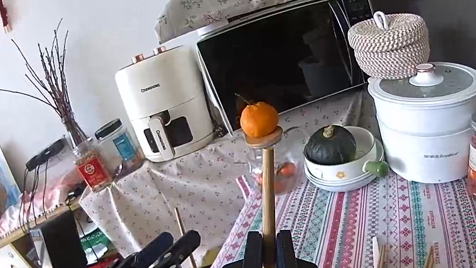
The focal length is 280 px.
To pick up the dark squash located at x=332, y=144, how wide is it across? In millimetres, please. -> approx. 99 mm
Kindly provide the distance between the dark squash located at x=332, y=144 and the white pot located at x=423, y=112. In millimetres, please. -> approx. 188 mm
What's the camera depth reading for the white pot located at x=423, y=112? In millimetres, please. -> approx. 385 mm
